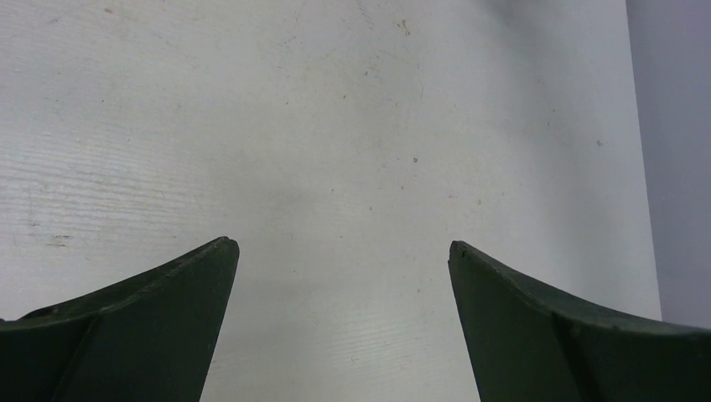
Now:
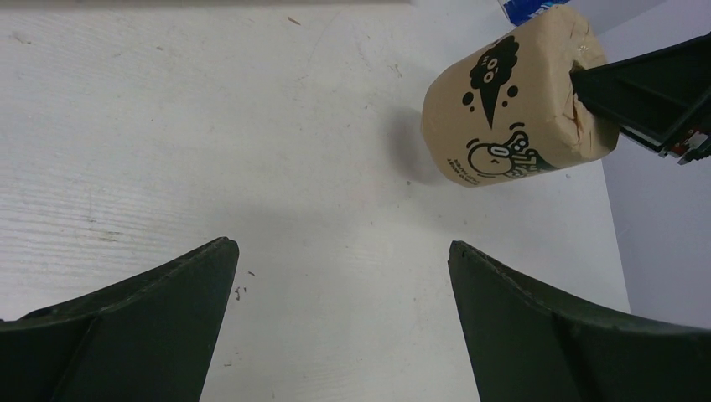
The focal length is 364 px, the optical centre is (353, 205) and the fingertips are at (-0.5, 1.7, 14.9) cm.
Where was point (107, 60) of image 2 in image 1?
[41, 28]
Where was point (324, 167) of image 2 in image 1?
[315, 147]
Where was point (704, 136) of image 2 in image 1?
out of view
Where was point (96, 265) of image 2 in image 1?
[42, 276]
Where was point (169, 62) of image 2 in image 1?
[121, 27]
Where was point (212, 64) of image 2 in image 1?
[176, 28]
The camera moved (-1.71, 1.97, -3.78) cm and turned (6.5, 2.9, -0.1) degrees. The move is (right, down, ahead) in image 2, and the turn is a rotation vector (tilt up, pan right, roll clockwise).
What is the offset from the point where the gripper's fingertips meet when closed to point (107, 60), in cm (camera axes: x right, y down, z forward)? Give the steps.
In image 1: (41, 28)
Lens distortion: small
With the camera's turn undone = (41, 28) rotated by (-6.5, -2.9, 0.1) degrees = (24, 69)
Disparity in x = 24 − 107 = -83 px
Pixels from centre = 24 − 353 = -329 px
Depth = (focal length × move right − pixels from centre × move ahead) / disparity = (364 × (-1.71) − (-329) × (-3.78)) / (-83) = (-622.44 − 1243.62) / (-83) = -1866.06 / (-83) = 22.5 cm
Right of the camera ≈ -15.5 cm
Down from the camera ≈ -9.1 cm
From the fingertips = (right, down, depth) − fingertips = (-15.5, -9.1, 22.5) − (-0.5, 1.7, 14.9) = (-15.0, -10.8, 7.6) cm
If I closed now, would that point be between the fingertips? no
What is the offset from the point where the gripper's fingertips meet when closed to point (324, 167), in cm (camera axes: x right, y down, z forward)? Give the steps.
In image 1: (315, 147)
Lens distortion: small
With the camera's turn undone = (315, 147) rotated by (-6.5, -2.9, 0.1) degrees = (297, 188)
Disparity in x = 297 − 324 = -27 px
Pixels from centre = 297 − 353 = -56 px
Depth = (focal length × move right − pixels from centre × move ahead) / disparity = (364 × (-1.71) − (-56) × (-3.78)) / (-27) = (-622.44 − 211.68) / (-27) = -834.12 / (-27) = 30.9 cm
Right of the camera = (x − centre x) × depth / focal length = (324 − 353) × 30.9 / 364 = -2.5 cm
Down from the camera = (y − centre y) × depth / focal length = (167 − 205) × 30.9 / 364 = -3.2 cm
From the fingertips = (right, down, depth) − fingertips = (-2.5, -3.2, 30.9) − (-0.5, 1.7, 14.9) = (-2.0, -4.9, 16.0) cm
If I closed now, would that point be between the fingertips? no
